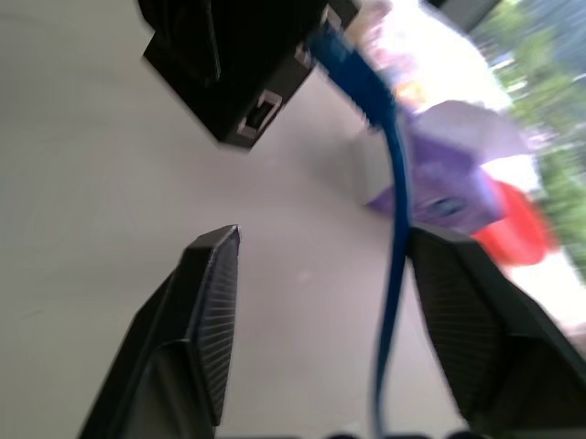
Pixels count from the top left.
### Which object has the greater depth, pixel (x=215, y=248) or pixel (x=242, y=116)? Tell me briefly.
Pixel (x=242, y=116) is farther.

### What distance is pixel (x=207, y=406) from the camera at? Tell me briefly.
Estimated at 67 millimeters.

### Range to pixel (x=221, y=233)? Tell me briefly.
Pixel (x=221, y=233) sits about 88 millimeters away.

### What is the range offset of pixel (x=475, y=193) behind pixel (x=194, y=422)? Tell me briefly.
My estimate is 246 millimeters.

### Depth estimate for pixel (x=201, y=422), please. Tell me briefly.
I'd estimate 68 millimeters.

